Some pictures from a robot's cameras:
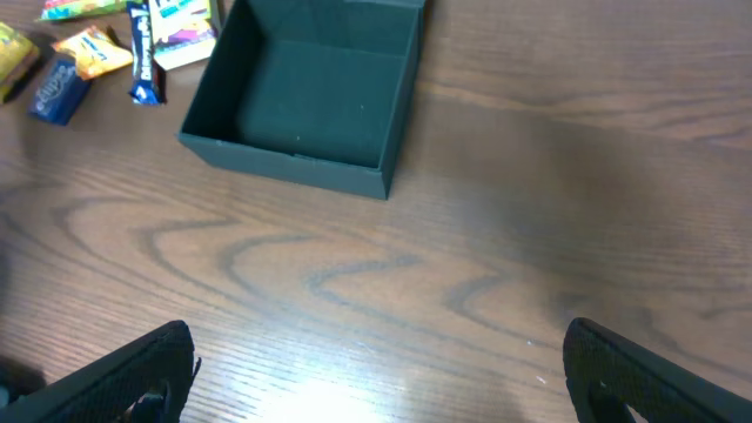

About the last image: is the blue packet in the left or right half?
Left

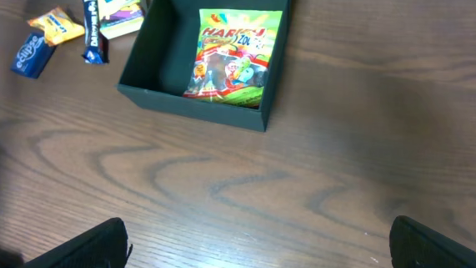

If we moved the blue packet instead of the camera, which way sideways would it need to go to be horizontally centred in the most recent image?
Right

